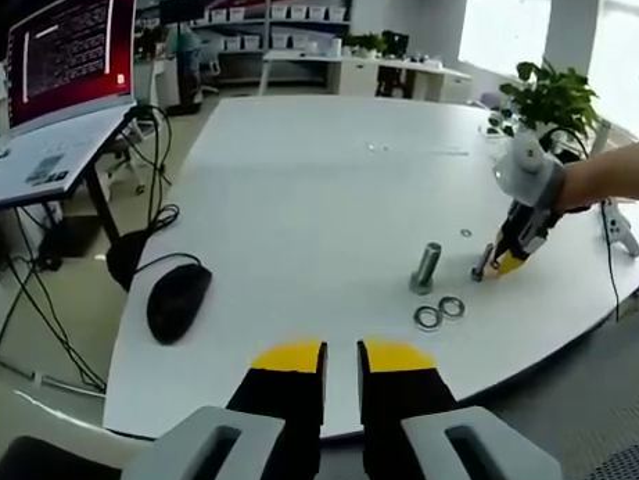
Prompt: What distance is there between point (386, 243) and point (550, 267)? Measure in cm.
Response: The distance is about 30.0 cm.

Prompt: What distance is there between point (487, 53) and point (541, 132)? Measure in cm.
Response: The distance is about 333.6 cm.

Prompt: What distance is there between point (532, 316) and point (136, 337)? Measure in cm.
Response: The distance is about 50.1 cm.

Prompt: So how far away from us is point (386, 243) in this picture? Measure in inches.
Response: Looks like 16.9 in.

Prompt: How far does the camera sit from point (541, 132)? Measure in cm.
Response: Somewhere near 76.8 cm.

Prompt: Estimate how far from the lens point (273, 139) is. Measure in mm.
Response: 727 mm from the camera.

